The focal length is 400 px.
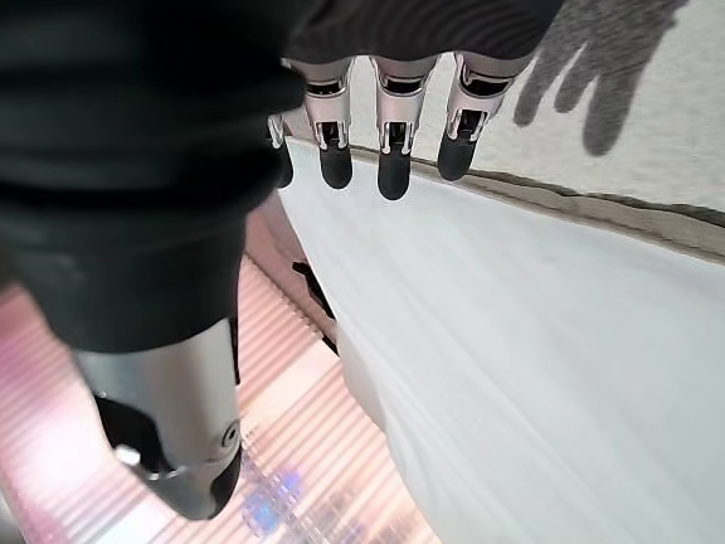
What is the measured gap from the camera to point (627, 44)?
0.186 m

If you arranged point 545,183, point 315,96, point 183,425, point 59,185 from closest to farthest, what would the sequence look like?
1. point 59,185
2. point 183,425
3. point 315,96
4. point 545,183

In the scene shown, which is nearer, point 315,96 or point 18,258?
point 18,258

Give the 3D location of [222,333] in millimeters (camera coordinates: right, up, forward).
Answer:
(-22, -9, 60)

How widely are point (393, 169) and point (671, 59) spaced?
125 millimetres

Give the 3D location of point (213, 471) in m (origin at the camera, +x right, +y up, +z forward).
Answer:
(-0.026, -0.035, 0.068)

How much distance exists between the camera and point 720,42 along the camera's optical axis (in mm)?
167

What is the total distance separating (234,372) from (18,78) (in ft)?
0.166

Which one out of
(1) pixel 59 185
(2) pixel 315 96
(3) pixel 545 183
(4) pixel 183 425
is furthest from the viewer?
(3) pixel 545 183

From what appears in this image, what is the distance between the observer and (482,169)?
0.275m

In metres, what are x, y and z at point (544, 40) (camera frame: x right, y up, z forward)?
(0.089, 0.113, 0.206)

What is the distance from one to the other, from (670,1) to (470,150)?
0.327ft

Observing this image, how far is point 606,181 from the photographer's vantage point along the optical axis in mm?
221

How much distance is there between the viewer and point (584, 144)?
0.218 m

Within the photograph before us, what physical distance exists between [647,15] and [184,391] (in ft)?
0.743

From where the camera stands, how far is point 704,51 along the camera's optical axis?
0.564 ft

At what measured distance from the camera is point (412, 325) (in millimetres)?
526

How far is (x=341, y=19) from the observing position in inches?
2.59

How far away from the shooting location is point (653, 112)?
0.192 m

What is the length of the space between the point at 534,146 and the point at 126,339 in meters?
0.241

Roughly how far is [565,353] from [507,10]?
0.316 meters

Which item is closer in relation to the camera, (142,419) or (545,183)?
(142,419)

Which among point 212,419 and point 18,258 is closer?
point 18,258
